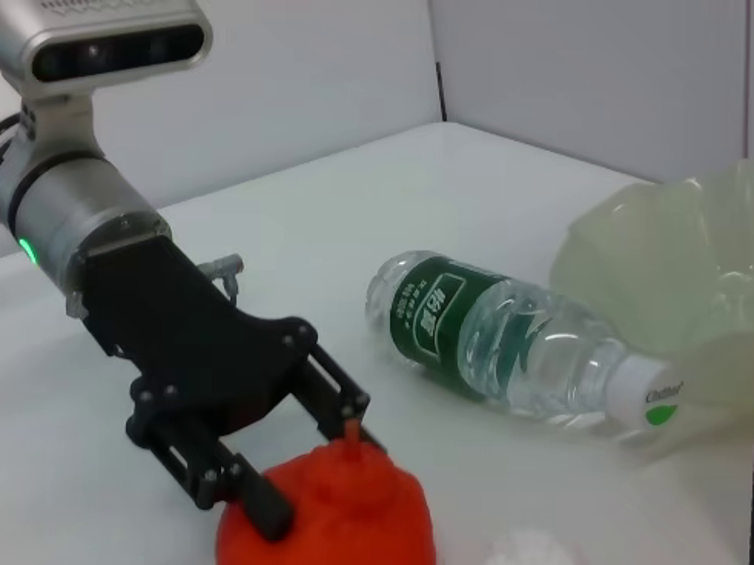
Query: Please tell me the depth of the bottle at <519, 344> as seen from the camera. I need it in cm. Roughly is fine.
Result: about 44 cm
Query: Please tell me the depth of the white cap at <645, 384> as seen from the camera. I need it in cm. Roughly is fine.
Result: about 39 cm
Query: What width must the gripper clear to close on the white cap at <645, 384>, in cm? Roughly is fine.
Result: about 3 cm
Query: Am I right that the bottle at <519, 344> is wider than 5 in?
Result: no
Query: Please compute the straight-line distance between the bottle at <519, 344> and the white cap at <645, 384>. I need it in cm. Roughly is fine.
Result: about 6 cm
